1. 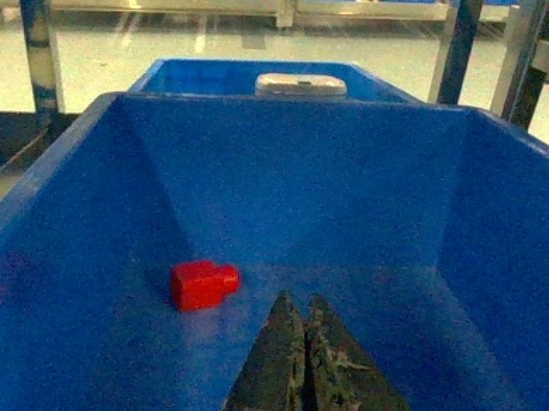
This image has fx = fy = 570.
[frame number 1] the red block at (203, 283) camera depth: 49 centimeters
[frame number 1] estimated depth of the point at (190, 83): 93 centimeters
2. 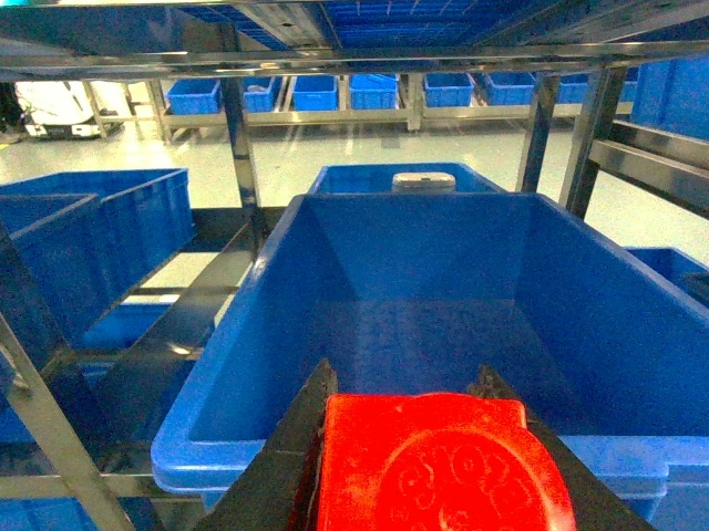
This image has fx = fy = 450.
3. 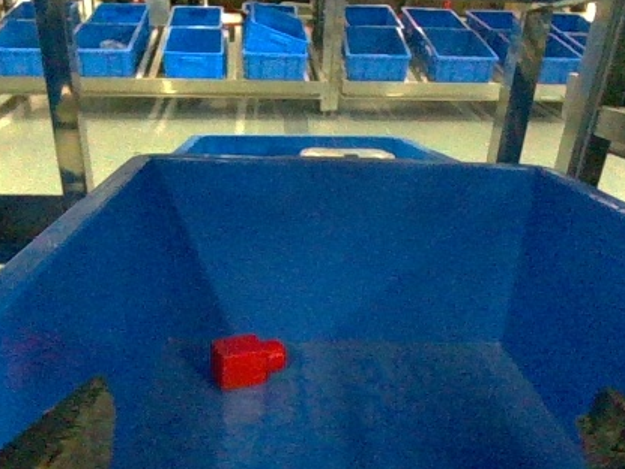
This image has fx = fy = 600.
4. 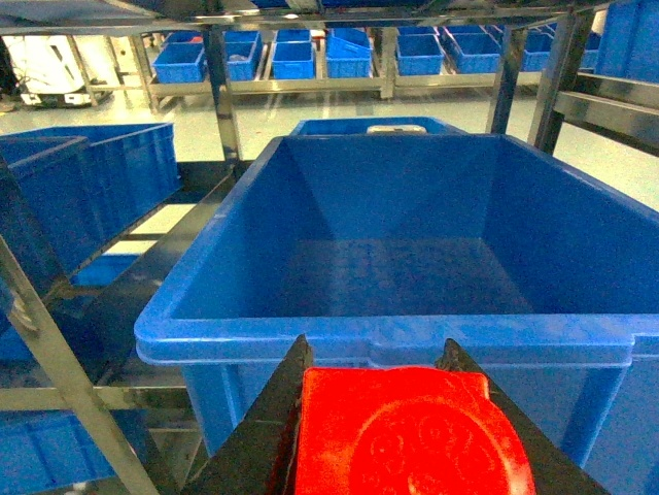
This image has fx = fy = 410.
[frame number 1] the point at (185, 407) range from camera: 40 centimeters
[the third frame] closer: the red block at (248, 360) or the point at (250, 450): The point at (250, 450)
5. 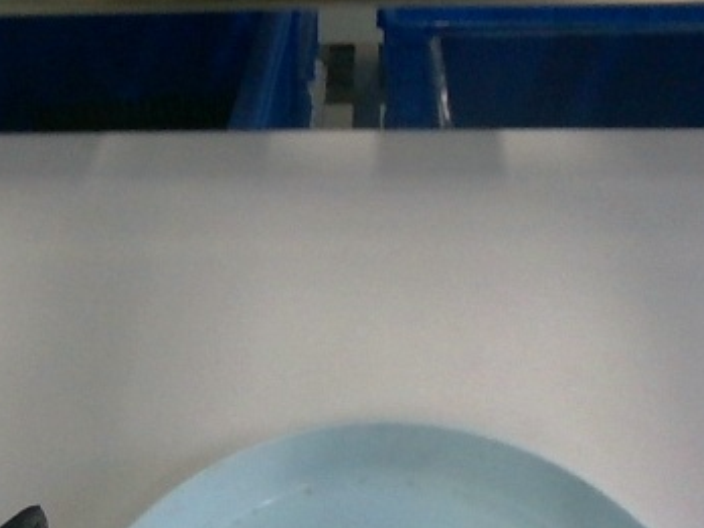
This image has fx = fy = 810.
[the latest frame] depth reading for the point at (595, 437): 27 centimeters
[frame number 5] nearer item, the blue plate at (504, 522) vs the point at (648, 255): The blue plate at (504, 522)
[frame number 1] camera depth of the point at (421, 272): 57 centimeters
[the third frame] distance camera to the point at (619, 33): 80 centimeters
